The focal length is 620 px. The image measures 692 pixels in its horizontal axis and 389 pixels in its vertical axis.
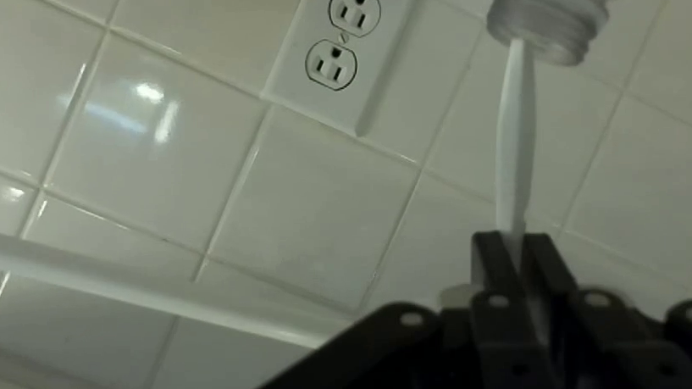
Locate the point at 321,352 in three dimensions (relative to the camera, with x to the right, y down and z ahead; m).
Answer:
(-0.004, 0.028, 0.110)

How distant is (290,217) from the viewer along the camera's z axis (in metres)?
0.426

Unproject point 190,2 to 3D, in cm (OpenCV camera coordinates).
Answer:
(-9.8, -12.3, 41.0)

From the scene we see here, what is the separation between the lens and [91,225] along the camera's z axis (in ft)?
1.388

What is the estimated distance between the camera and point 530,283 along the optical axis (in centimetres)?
14.2

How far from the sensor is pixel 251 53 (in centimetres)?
41.4

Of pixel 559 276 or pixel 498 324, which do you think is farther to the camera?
pixel 559 276

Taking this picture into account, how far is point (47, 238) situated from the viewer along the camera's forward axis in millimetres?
423

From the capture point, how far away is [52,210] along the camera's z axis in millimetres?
421

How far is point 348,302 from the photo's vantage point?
1.422 ft

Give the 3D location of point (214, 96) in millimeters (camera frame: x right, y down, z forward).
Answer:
(-85, -64, 416)

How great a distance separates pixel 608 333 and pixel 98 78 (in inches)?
14.95

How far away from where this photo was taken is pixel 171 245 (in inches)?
16.75

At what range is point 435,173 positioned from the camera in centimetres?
42.6

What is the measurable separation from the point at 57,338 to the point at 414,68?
29.7cm

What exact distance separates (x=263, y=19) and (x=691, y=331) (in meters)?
0.353

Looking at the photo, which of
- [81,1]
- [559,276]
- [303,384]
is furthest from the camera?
[81,1]

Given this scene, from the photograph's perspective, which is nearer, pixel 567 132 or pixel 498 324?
pixel 498 324

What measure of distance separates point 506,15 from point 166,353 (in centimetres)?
36.2

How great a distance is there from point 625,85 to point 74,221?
15.17 inches

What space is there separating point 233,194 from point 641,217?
29.1 centimetres

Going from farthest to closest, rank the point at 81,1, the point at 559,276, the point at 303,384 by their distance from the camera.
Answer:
the point at 81,1, the point at 559,276, the point at 303,384

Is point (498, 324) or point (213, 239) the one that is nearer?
point (498, 324)
